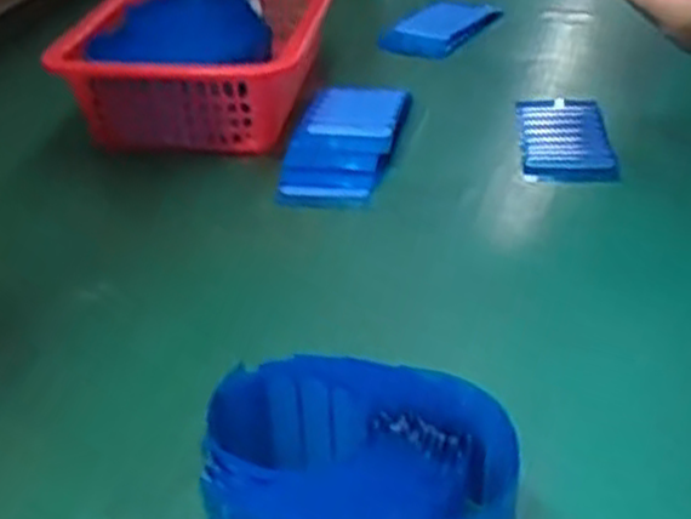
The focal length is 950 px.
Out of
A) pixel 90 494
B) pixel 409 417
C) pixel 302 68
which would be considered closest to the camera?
pixel 409 417

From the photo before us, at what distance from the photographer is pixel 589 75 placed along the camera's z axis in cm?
69.3

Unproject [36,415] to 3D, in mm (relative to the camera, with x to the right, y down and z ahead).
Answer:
(-131, 66, 399)

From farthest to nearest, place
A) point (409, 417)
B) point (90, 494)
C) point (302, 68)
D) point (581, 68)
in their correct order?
point (581, 68), point (302, 68), point (90, 494), point (409, 417)

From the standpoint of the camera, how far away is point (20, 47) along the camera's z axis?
0.965 metres

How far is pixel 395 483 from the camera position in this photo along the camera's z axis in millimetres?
278

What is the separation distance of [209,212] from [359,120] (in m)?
0.112

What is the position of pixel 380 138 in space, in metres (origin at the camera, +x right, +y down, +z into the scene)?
(0.021, -0.072, 0.573)

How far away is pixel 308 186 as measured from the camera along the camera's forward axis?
0.554 metres

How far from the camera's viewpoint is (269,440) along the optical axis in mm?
296

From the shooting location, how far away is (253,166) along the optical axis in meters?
0.586

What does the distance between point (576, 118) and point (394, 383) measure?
14.28 inches

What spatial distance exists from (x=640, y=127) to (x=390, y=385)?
325 millimetres

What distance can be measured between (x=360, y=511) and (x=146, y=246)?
36.2 cm

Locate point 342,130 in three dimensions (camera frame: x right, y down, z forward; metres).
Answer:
(-0.002, -0.079, 0.584)

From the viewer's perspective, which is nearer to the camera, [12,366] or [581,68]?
[12,366]

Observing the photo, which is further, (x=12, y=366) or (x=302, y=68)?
(x=302, y=68)

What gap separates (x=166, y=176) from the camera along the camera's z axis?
59.5cm

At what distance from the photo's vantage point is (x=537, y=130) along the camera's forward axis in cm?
62.0

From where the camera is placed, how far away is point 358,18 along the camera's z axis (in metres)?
1.033

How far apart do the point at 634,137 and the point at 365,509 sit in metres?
0.369

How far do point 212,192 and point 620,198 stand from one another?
24.1 cm

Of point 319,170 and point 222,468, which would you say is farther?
point 319,170
